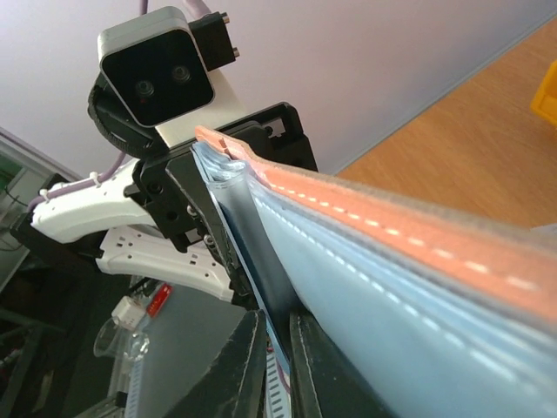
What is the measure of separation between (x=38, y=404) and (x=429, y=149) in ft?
11.732

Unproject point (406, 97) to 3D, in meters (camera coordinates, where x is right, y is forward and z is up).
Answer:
(0.272, 0.709, 0.226)

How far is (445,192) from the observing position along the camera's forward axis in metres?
0.530

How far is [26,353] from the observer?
10.067 feet

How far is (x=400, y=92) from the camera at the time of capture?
2.297 ft

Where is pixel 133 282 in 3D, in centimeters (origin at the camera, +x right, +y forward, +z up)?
(-44.3, 105.9, -23.6)

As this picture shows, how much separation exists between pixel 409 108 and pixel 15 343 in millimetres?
3955

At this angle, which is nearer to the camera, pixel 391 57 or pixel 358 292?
pixel 358 292

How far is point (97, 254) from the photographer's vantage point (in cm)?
45.0

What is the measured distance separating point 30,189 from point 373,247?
926 mm

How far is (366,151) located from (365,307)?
715mm

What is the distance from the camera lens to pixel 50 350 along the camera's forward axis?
3.185m

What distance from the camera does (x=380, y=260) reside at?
0.069m

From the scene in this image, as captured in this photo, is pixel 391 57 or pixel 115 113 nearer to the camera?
pixel 115 113

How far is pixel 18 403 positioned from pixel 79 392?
0.626 metres

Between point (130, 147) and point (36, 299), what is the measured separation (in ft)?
14.172

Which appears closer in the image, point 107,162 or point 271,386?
point 271,386

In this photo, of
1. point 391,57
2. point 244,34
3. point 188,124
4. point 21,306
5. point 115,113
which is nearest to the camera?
point 188,124

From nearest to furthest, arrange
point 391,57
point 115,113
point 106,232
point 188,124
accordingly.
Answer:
point 188,124 → point 115,113 → point 106,232 → point 391,57

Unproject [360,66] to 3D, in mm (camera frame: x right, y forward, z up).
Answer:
(162, 652, 268)

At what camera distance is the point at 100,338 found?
30.63 inches

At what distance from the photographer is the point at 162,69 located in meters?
0.153

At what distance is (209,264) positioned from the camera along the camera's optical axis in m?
0.489
